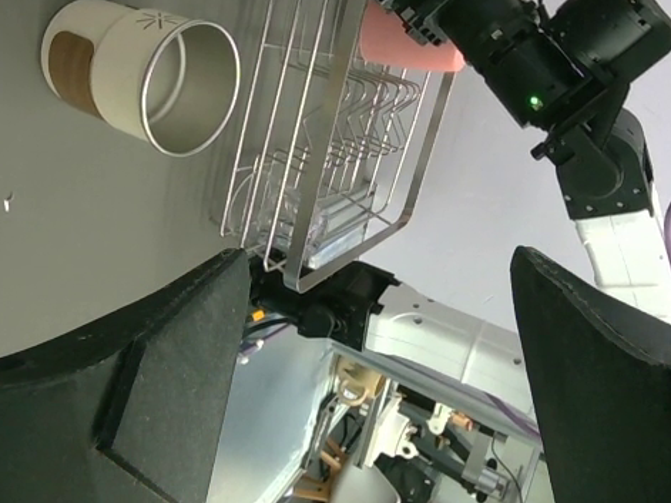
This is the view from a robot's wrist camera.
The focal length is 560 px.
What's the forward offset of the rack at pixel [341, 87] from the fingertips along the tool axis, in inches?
9.2 in more.
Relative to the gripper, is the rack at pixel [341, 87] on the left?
yes
